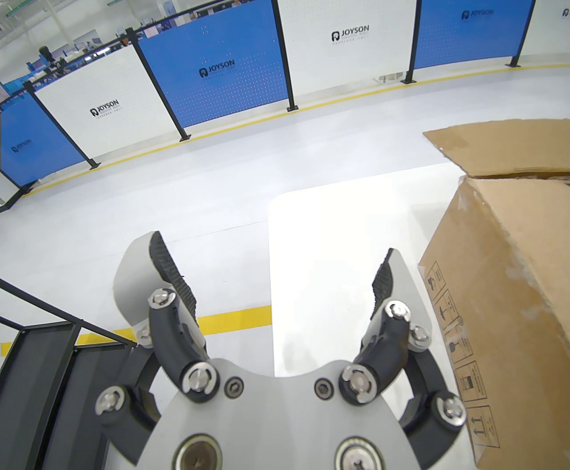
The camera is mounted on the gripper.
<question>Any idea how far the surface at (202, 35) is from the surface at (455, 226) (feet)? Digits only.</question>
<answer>9.2</answer>
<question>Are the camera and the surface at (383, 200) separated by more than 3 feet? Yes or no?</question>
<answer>No</answer>
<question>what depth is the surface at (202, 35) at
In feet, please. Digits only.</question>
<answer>6.5</answer>
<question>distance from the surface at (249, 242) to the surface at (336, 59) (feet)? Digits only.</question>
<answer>7.5</answer>
